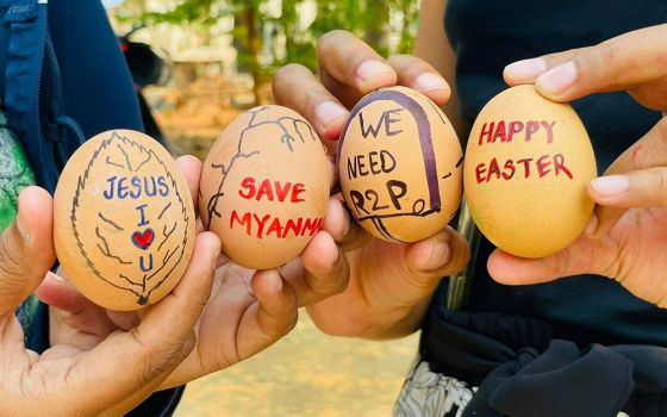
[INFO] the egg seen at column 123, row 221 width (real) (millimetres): 44
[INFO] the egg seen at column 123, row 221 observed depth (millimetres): 367
